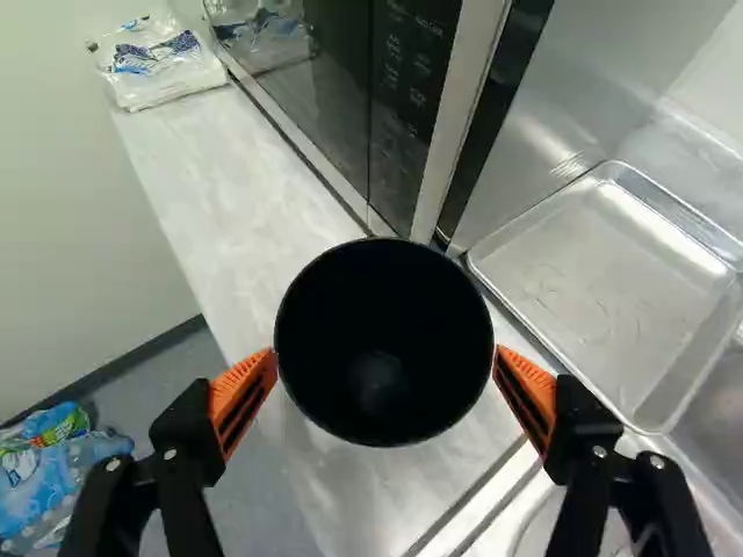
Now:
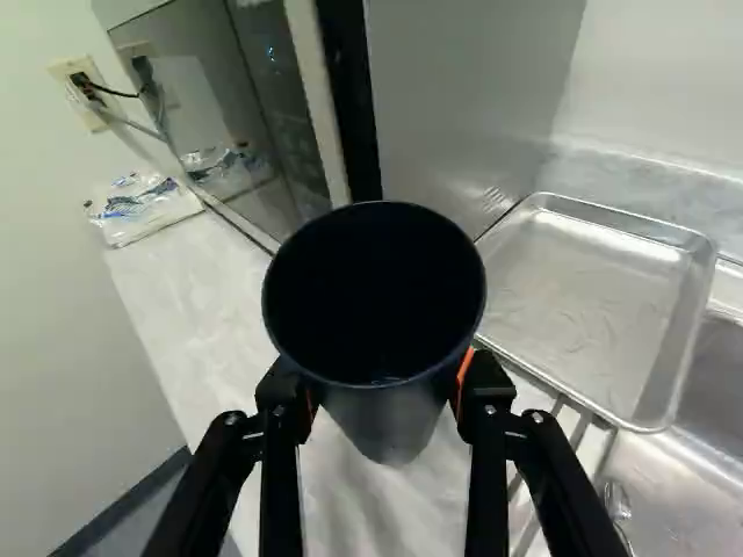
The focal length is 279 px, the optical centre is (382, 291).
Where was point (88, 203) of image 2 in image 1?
[94, 47]
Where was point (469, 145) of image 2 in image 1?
[591, 100]
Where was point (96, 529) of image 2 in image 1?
[100, 379]
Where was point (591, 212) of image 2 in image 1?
[659, 199]
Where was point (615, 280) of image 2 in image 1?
[659, 281]
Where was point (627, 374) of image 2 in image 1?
[639, 375]
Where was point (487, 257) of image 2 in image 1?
[540, 224]
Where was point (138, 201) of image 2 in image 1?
[152, 55]
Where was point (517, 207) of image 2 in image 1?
[588, 173]
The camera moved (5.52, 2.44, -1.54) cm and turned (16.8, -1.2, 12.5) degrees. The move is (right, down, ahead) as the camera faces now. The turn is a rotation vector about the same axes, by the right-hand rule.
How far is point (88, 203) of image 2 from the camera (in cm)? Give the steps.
Same point in image 1: (94, 47)
Lens distortion: too large to triangulate
Depth: about 54.1 cm
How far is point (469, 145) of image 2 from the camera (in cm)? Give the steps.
Same point in image 1: (591, 100)
Lens distortion: small
Without the rotation = (591, 100) rotated by (-16.8, 1.2, -12.5) degrees = (535, 167)
Disparity in x = 535 - 469 = 66 px
Pixels from centre = 535 - 382 = 153 px
Depth = (focal length * move right - pixels from centre * move ahead) / disparity = (279 * 5.52 - 153 * (-1.54)) / 66 = (1540.08 - (-235.62)) / 66 = 1775.7 / 66 = 26.9 cm
